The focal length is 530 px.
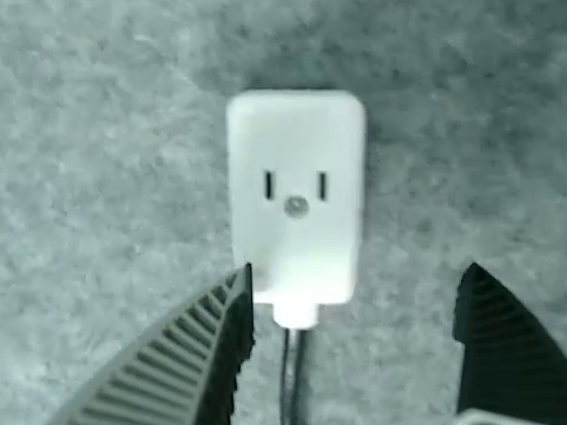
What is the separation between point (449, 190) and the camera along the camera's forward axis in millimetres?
140

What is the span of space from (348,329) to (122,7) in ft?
0.343

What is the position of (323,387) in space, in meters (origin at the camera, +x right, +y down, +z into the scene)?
(0.012, 0.053, 0.163)

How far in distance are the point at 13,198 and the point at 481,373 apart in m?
0.124

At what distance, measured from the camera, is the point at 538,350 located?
0.094 metres

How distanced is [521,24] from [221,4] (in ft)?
0.238

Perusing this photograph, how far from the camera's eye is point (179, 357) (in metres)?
0.096

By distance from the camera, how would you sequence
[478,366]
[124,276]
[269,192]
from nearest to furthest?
[478,366] → [269,192] → [124,276]

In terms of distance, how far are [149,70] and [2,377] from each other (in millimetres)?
104

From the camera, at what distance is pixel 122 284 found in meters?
0.154

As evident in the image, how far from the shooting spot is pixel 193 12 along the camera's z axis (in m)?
0.128

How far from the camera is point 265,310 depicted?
15.5 cm

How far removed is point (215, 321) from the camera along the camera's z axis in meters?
0.105

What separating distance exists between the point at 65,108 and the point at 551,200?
0.422 feet

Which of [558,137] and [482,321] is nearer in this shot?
[482,321]

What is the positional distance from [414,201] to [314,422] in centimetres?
7.6

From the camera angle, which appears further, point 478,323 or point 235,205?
point 235,205

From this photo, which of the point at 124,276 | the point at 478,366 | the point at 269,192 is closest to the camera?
the point at 478,366

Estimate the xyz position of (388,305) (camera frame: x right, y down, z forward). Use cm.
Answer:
(3.0, 2.7, 15.2)

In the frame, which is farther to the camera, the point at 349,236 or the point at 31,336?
the point at 31,336

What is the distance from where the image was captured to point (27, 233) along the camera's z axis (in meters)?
0.150

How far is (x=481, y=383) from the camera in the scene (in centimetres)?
8.7

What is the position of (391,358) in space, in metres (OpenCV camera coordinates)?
(0.032, 0.043, 0.158)
